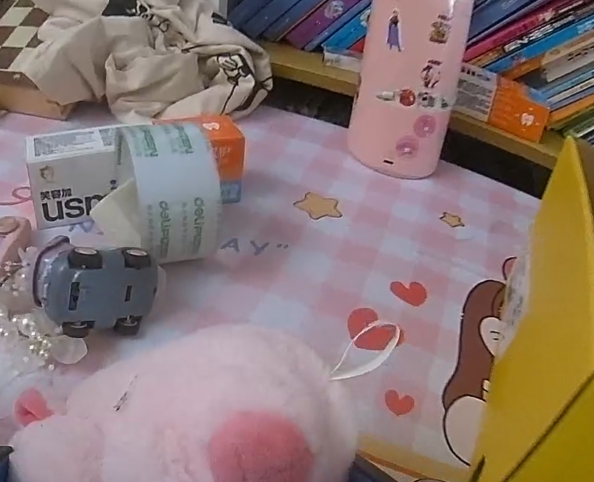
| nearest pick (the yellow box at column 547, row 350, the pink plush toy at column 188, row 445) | pink plush toy |
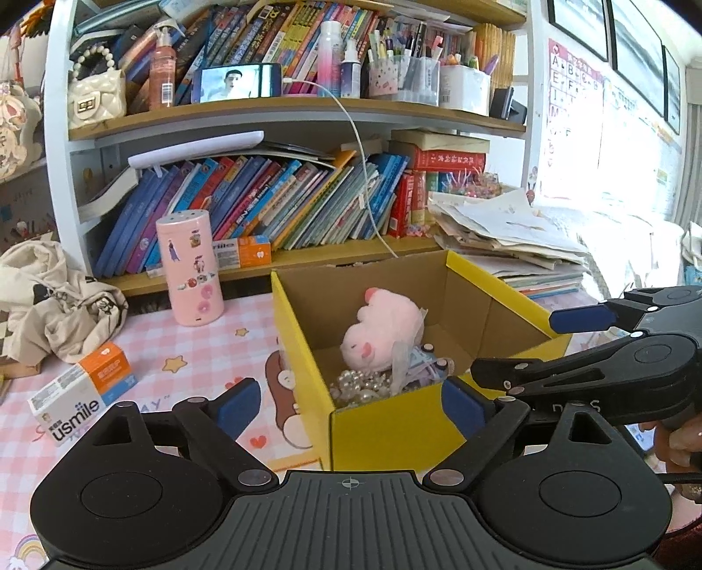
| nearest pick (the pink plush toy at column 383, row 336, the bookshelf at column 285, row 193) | pink plush toy |
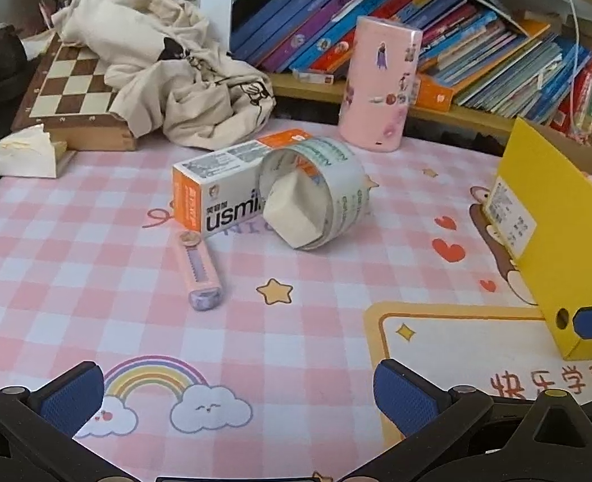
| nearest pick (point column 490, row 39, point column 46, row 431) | point column 46, row 431 |
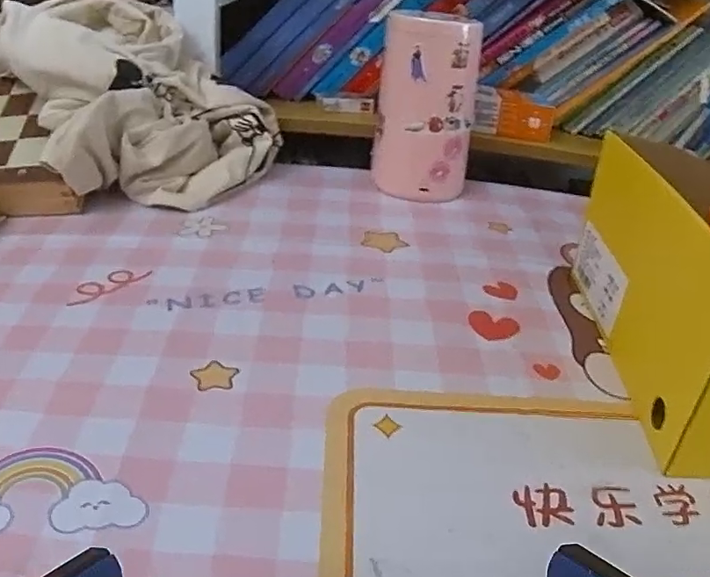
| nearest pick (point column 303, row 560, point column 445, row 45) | point column 303, row 560 |
